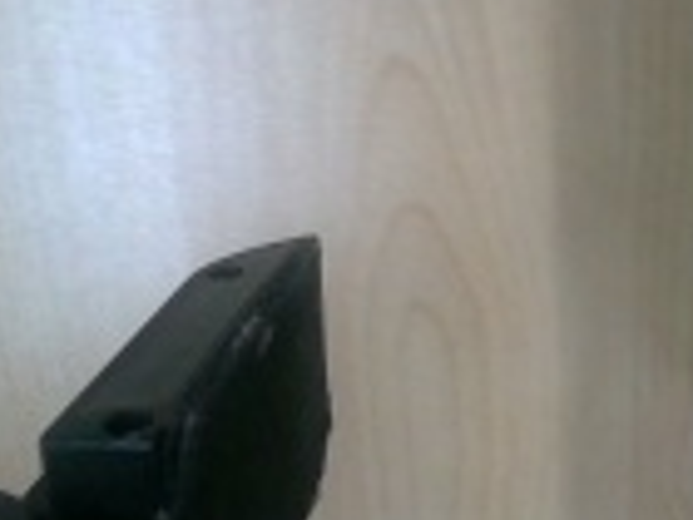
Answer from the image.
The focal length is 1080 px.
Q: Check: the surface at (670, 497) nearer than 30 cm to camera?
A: Yep
